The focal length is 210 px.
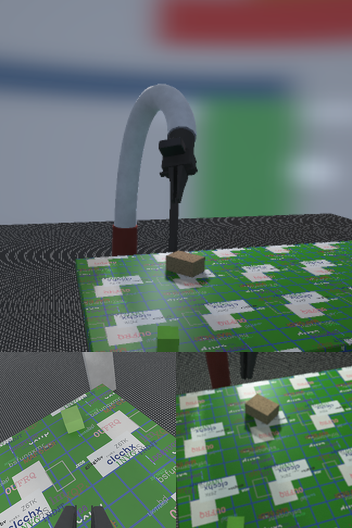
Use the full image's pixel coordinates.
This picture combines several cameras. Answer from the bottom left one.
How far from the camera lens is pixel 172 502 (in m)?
0.298

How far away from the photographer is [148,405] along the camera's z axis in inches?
66.64

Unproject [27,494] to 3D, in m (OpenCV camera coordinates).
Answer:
(-0.100, 0.090, 0.347)

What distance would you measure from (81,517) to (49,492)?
6.8cm

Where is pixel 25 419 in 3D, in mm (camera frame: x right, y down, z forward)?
(-551, -183, 1860)

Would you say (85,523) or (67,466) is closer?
(85,523)

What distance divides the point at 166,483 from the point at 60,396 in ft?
5.755

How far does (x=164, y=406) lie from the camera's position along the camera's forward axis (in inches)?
64.98

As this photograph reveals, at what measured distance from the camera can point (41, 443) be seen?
41.1cm

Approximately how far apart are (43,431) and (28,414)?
60.74 inches

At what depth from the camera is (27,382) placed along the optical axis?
2.214 m

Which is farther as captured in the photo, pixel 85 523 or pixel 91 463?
pixel 91 463

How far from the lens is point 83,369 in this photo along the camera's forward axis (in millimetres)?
2160

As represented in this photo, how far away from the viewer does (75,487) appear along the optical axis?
0.339m

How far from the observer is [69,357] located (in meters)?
2.361

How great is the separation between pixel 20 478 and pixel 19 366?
7.792 feet
